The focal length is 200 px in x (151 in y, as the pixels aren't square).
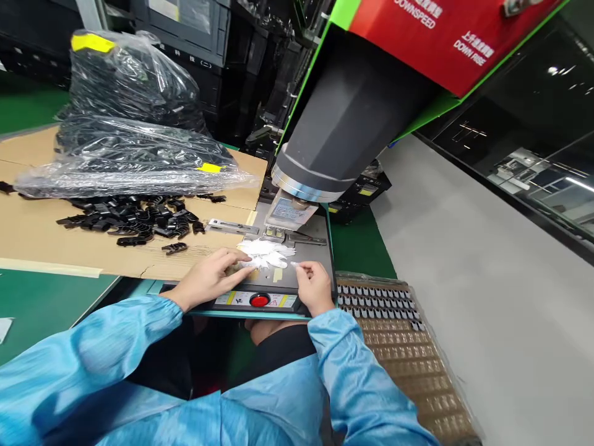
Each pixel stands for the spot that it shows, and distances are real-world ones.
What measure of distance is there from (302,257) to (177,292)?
293 millimetres

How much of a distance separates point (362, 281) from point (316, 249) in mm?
431

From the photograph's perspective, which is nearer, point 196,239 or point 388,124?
point 388,124

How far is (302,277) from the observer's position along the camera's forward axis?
1.428 feet

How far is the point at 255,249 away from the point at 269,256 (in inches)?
1.61

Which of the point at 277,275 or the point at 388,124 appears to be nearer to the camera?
the point at 388,124

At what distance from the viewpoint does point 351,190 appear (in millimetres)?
1644

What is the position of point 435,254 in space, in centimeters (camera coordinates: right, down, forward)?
(121.5, 36.9, 162.1)

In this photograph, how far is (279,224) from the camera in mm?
475

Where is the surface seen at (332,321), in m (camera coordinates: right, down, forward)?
(0.067, 0.247, 0.368)

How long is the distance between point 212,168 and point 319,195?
1.285ft

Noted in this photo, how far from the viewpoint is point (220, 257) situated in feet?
1.265

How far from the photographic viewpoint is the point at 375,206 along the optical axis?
8.581 ft

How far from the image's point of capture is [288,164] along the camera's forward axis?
12.16 inches

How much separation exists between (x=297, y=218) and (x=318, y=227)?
0.913 ft

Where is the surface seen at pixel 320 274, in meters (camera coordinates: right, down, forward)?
(0.052, 0.150, 0.433)

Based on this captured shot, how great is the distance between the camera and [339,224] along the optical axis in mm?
1976

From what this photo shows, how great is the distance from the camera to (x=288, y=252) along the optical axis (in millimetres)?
552

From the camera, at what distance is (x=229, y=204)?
65.8cm

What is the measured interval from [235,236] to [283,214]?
189 millimetres
